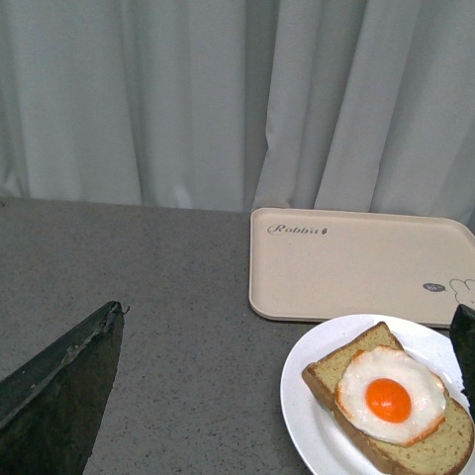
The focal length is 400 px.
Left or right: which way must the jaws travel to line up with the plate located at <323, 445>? right
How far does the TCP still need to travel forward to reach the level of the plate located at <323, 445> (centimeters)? 12.6
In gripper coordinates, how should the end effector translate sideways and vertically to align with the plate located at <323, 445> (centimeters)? right: 5.5 / down: 25.3
